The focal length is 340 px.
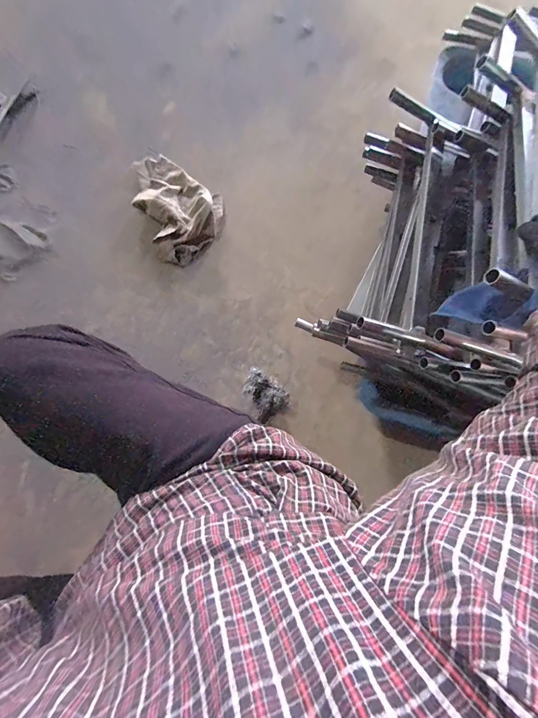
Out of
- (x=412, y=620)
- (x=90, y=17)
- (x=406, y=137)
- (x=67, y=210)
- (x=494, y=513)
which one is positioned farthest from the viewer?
(x=90, y=17)

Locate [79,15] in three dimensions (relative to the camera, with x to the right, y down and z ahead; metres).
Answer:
(-0.643, -1.166, 1.160)

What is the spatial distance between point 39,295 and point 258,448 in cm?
91.6

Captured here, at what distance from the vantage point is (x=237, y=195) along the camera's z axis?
1.016m

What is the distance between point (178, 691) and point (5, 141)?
1477mm

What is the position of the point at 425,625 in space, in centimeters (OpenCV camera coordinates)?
(6.6, 11.2, 14.3)

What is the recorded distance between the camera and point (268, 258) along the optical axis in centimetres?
97.7

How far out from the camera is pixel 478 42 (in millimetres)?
914

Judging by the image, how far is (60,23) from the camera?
1.142 m

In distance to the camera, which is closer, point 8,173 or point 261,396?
point 261,396

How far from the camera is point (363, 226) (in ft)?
3.089

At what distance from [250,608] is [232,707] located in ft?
0.151

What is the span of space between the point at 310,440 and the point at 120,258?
73.4 cm

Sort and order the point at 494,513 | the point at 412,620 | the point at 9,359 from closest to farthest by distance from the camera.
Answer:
the point at 412,620 < the point at 494,513 < the point at 9,359

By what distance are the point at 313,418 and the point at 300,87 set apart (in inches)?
42.56

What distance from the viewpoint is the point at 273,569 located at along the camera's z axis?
20.5 centimetres

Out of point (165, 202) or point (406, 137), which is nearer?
point (406, 137)

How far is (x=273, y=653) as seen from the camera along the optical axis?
15.9 cm

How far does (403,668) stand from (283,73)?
146.5 cm

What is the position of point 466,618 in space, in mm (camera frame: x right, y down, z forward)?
(76, 100, 132)

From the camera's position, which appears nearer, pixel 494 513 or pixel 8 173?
pixel 494 513

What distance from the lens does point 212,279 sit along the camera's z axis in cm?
96.1

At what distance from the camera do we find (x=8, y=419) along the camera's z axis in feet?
1.486
